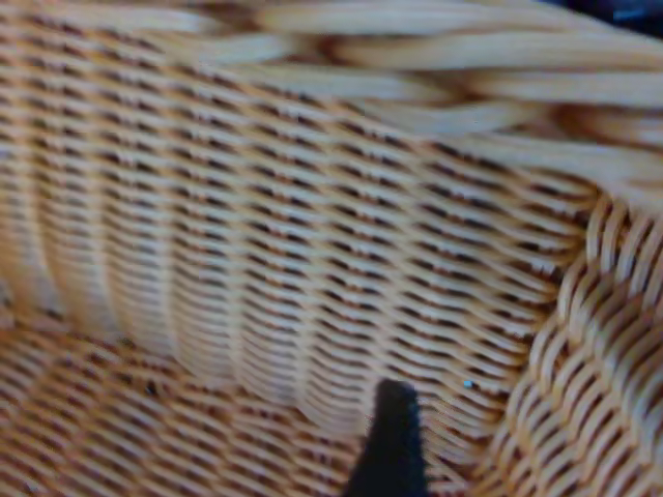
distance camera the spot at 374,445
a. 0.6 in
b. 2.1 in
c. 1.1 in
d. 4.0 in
d
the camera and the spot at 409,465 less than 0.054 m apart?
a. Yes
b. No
b
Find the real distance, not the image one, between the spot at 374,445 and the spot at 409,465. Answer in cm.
0.7 cm
